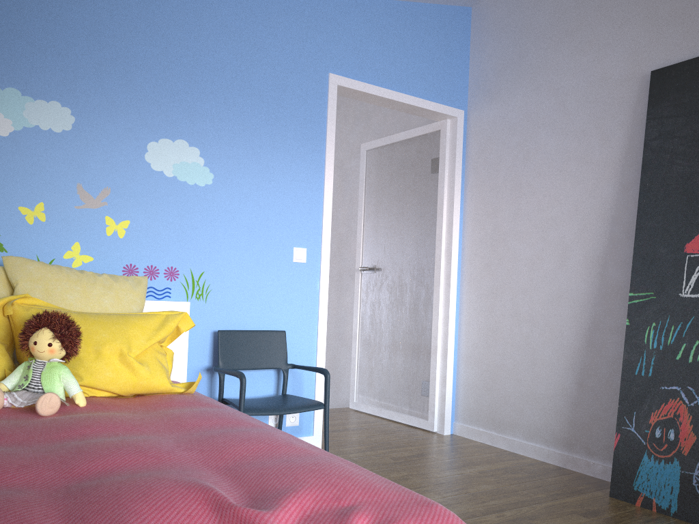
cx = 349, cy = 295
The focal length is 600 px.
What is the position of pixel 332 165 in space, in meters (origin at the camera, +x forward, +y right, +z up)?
(3.43, -0.09, 0.74)

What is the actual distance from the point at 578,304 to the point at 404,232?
4.74ft

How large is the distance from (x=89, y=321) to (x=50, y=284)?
1.16ft

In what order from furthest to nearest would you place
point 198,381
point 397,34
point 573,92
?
point 397,34 > point 573,92 > point 198,381

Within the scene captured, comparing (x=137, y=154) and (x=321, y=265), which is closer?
(x=137, y=154)

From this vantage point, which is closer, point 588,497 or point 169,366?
point 169,366

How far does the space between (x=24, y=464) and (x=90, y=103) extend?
1954 millimetres

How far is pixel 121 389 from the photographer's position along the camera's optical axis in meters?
2.12

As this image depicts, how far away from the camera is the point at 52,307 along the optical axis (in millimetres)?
2208

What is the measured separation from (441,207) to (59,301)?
2.47 metres

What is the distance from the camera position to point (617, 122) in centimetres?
307

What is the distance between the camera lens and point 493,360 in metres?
3.72

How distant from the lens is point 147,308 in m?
2.81

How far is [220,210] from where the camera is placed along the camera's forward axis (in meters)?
3.09

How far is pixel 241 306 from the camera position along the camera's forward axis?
3159 mm

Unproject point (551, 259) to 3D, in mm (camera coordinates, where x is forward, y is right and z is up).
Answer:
(3380, 1132, 199)

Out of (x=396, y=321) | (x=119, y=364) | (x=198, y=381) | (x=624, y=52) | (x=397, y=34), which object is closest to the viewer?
(x=119, y=364)

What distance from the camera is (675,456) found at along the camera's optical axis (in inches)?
101

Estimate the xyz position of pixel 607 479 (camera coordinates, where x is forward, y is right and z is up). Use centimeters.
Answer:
(303, 129, -93)

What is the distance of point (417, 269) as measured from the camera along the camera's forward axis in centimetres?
417

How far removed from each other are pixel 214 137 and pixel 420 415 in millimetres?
2240

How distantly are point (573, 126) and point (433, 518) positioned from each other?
2.71 meters

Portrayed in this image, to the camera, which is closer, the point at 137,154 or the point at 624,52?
the point at 137,154
